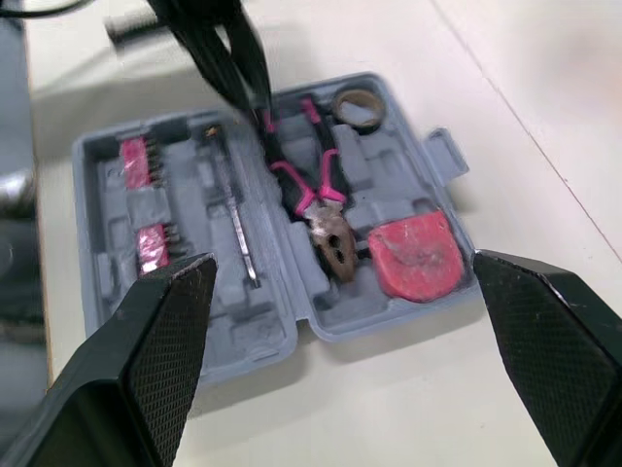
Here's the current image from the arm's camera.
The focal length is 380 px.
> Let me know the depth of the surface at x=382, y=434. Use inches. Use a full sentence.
Along the camera's viewing axis, the surface at x=382, y=434 is 8.5 inches out.
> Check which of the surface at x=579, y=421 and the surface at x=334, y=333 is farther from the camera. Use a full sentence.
Of the surface at x=579, y=421 and the surface at x=334, y=333, the one with the larger depth is the surface at x=334, y=333.
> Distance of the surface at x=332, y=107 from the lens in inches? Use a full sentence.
From the look of it, the surface at x=332, y=107 is 12.2 inches from the camera.
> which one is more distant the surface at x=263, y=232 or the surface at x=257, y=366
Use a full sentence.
Looking at the surface at x=263, y=232 and the surface at x=257, y=366, the one further back is the surface at x=263, y=232.
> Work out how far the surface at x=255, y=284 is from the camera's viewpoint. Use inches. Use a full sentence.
Along the camera's viewing axis, the surface at x=255, y=284 is 9.6 inches out.
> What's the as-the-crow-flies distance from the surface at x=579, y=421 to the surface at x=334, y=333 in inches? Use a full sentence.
Measured in 3D, the distance from the surface at x=579, y=421 to the surface at x=334, y=333 is 6.7 inches.
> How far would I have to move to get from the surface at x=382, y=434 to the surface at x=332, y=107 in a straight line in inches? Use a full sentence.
The Euclidean distance from the surface at x=382, y=434 to the surface at x=332, y=107 measures 9.3 inches.
